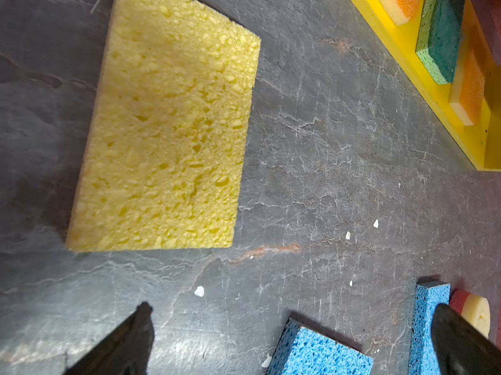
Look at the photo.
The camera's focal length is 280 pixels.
**Question:** whats the distance to the yellow sponge @ (169, 117) from the gripper fingers
I need it in m. Digits only.
**Answer:** 0.102

